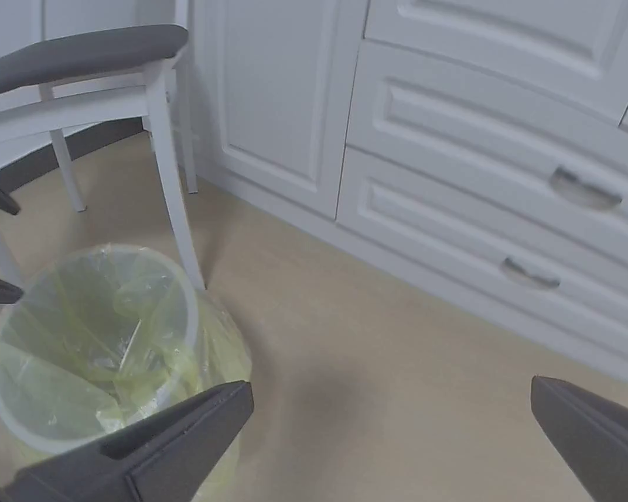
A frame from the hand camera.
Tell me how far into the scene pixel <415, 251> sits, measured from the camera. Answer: 57.5 cm
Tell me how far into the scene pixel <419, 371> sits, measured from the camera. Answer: 48.9 cm
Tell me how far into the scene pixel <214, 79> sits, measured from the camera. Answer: 64.7 cm
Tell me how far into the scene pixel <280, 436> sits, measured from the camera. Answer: 41.3 cm
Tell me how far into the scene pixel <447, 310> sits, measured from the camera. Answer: 58.9 cm
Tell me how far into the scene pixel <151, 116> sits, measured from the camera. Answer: 36.5 cm
